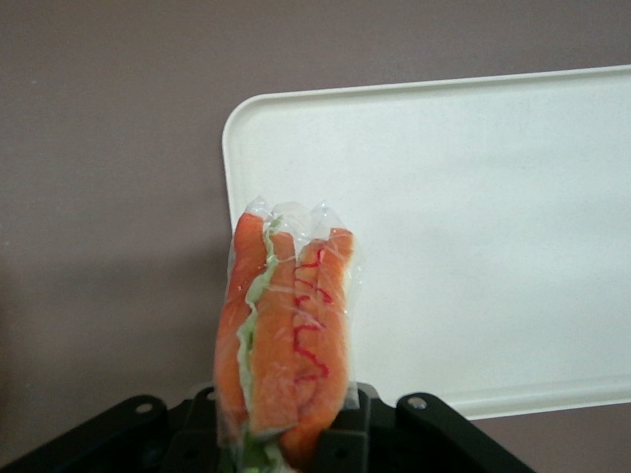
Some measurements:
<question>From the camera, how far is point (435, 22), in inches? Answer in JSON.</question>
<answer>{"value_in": 11.3}</answer>
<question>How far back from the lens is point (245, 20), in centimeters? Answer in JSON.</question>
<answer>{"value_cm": 28.3}</answer>
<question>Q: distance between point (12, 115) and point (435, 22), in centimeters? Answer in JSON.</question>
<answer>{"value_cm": 31.8}</answer>
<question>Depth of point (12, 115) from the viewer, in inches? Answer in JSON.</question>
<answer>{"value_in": 11.2}</answer>
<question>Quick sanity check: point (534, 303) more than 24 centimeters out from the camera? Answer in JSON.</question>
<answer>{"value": true}</answer>
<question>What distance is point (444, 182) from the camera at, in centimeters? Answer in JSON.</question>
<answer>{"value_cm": 29.9}</answer>
